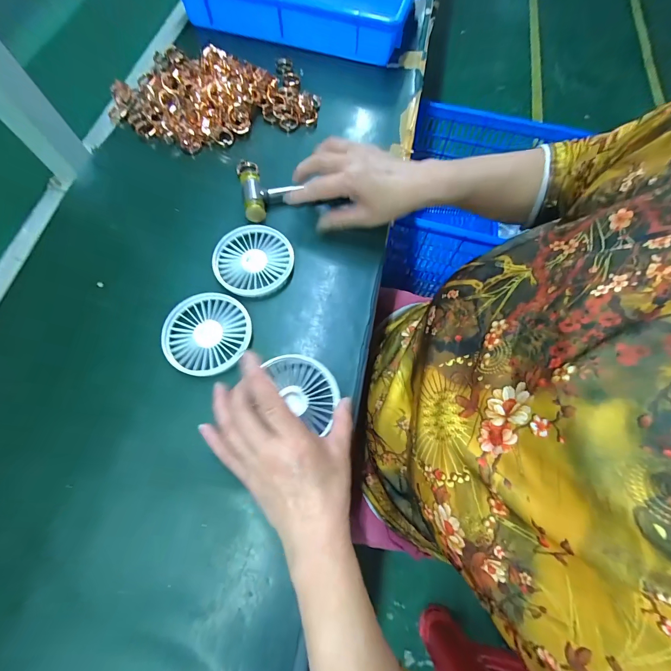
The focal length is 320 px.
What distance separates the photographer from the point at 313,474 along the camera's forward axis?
0.774ft

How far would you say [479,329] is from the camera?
0.237 metres

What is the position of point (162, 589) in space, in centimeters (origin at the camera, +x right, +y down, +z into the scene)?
(-14.2, 20.8, 25.8)

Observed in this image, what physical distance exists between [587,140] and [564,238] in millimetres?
202

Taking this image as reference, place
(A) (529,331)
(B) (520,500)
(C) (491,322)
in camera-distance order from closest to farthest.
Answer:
(B) (520,500) → (A) (529,331) → (C) (491,322)

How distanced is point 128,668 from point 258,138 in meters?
0.562

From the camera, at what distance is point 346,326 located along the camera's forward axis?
13.70 inches

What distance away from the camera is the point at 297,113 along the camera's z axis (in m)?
0.435

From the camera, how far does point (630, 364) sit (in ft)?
0.490

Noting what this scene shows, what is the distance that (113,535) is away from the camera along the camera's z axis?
0.271 meters

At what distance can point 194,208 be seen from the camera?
381mm

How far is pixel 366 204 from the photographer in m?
0.327

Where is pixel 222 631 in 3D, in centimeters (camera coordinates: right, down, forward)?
(-8.9, 23.4, 24.9)

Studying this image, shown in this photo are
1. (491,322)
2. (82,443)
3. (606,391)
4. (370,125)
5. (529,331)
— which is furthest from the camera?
(370,125)

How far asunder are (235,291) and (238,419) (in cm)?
15.0

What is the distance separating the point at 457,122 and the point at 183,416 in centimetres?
114.3

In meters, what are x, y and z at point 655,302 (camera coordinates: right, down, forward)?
(0.155, -0.016, 0.153)

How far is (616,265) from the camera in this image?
17.5 cm

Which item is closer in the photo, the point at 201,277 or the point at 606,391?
the point at 606,391

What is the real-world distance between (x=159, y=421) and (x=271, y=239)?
0.227m

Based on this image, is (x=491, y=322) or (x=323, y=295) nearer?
(x=491, y=322)

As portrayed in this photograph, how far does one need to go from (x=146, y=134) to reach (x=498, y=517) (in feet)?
1.852

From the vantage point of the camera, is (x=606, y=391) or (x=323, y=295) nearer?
(x=606, y=391)
